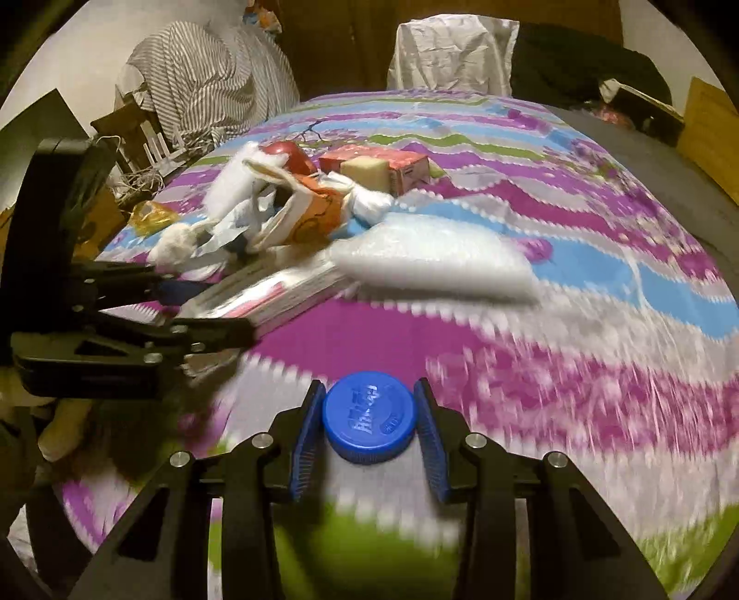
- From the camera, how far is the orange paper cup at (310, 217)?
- Approximately 0.174 m
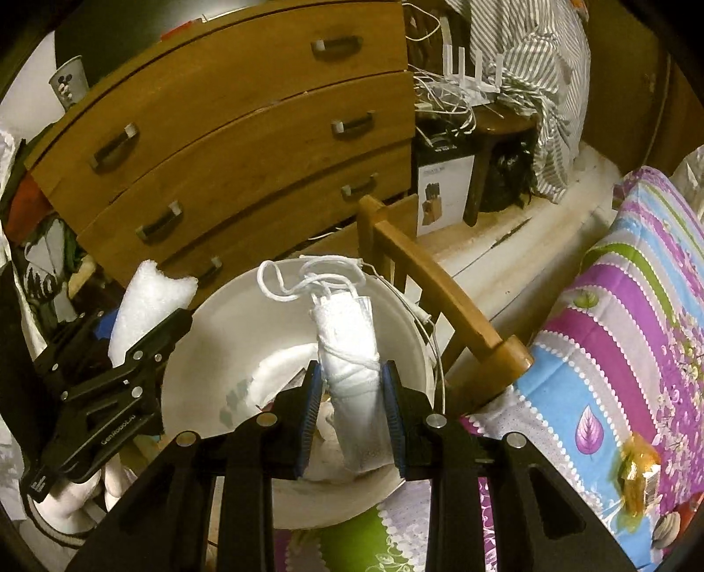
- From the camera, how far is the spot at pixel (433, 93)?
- Approximately 0.645 m
